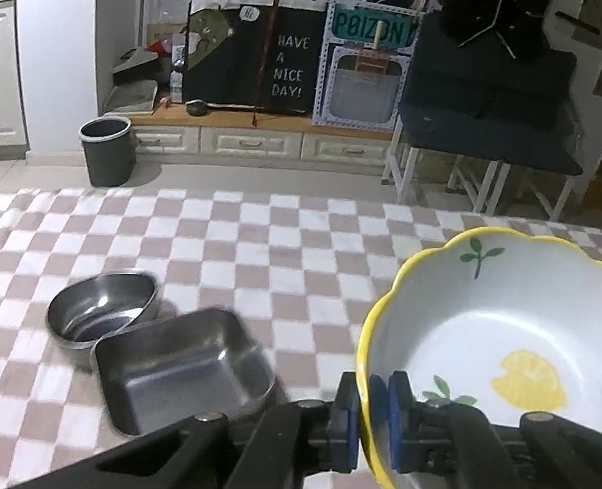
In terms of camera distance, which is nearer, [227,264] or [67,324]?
[67,324]

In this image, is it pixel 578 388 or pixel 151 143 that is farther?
pixel 151 143

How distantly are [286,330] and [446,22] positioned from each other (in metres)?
1.71

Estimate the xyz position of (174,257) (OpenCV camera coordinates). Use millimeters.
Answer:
(-142, 14, 512)

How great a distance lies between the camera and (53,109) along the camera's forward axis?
195.0 cm

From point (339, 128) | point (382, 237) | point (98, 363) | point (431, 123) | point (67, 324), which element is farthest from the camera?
point (339, 128)

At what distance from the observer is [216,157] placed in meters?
2.15

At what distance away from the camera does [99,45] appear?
1824mm

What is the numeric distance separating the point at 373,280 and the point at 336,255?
0.06 meters

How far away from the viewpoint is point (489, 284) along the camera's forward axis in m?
0.18

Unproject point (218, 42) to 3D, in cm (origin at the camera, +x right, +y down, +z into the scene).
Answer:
(-38.8, -88.7, 190.9)

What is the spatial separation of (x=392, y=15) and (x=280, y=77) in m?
0.56

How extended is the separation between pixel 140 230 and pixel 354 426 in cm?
49.3

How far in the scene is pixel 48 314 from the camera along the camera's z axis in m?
0.38

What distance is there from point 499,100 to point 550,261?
1.96 m

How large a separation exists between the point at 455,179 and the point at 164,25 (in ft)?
5.53

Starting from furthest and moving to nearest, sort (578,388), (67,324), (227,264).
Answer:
(227,264)
(67,324)
(578,388)

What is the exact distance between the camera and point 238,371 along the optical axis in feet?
1.27

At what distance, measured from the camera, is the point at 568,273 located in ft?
0.58

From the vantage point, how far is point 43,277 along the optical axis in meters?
0.47

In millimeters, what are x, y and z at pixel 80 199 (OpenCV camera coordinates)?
(-304, -64, 585)

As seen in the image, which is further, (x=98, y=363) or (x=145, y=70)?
(x=145, y=70)

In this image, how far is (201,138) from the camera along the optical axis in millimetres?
2093
